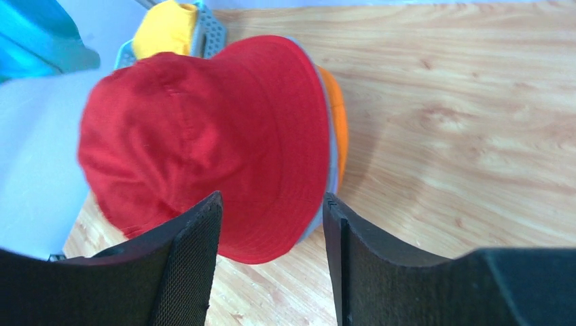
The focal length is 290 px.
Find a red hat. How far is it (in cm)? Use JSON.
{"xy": [200, 125], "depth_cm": 19.3}
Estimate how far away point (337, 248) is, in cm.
10.6
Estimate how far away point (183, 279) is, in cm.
8.9
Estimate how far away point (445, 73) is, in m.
0.35
